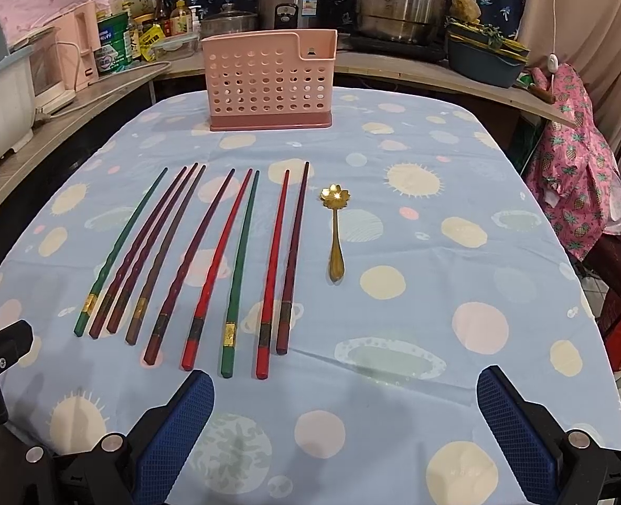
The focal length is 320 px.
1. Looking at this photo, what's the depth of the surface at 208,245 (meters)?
0.283 meters
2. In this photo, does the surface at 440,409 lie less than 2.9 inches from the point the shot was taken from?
no
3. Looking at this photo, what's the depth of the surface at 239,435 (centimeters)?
16.8 centimeters
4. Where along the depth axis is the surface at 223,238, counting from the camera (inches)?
11.2 inches
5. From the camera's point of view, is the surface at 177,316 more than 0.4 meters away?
no
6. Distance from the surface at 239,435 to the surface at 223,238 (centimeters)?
17.0 centimeters
